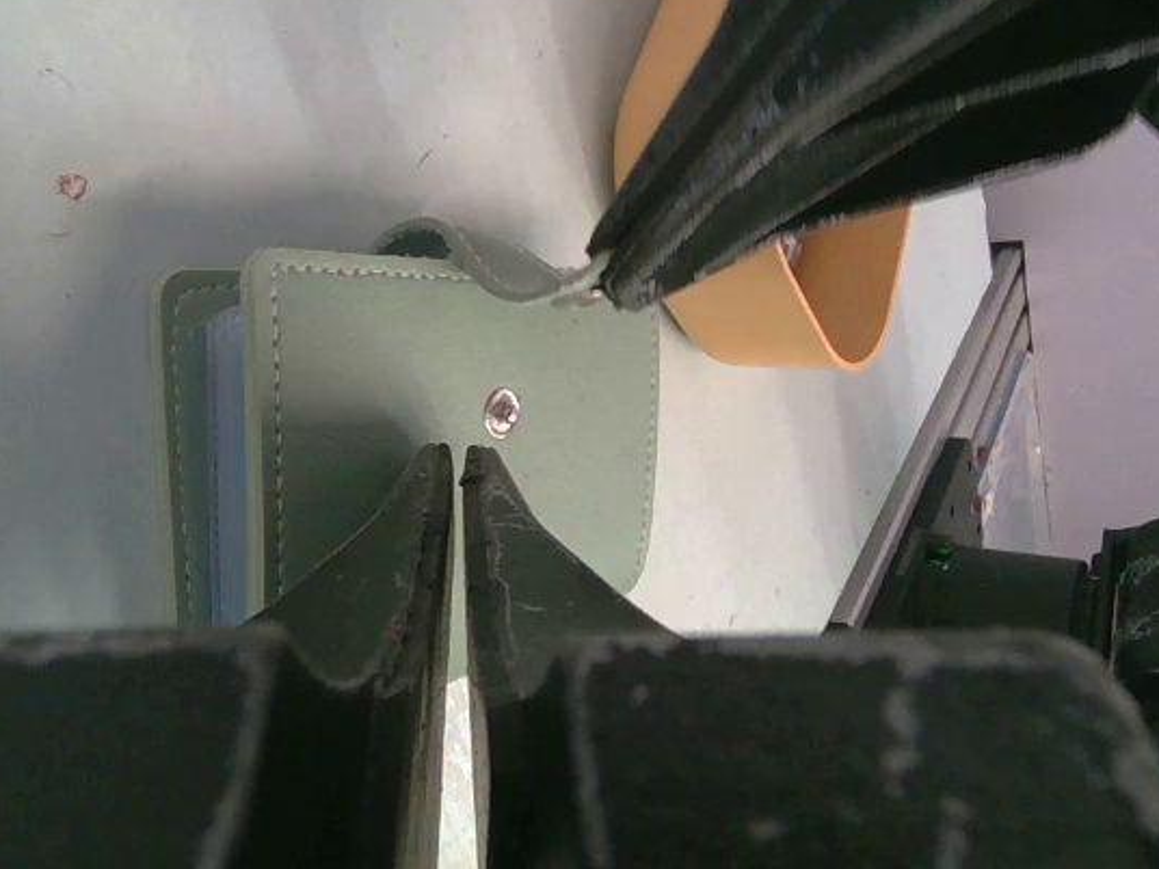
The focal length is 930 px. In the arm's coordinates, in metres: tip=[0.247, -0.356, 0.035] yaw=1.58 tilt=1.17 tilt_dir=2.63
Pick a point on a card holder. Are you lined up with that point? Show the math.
Card holder: pixel (394, 333)
Spot straight below the gripper: (340, 457)
Error right in the picture: about -0.014 m (as if seen from straight overhead; perspective puts the point's pixel right of the landing spot)
Error up in the picture: about 0.021 m
Picture right, in the arm's axes = (cos(yaw), sin(yaw)) = (cos(1.58), sin(1.58)) = (-0.009, 1.000)
Picture up, in the arm's axes = (-sin(yaw), cos(yaw)) = (-1.000, -0.009)
Move = error right * picture right + error up * picture up = -0.014 * (-0.009, 1.000) + 0.021 * (-1.000, -0.009) = (-0.021, -0.014) m
New position = tip + move = (0.247, -0.356) + (-0.021, -0.014) = (0.226, -0.370) m
Distance to move = sqrt((-0.021)^2 + (-0.014)^2) = 0.025 m
Lined up (within 0.02 m)? 0.025 >= 0.02, so no
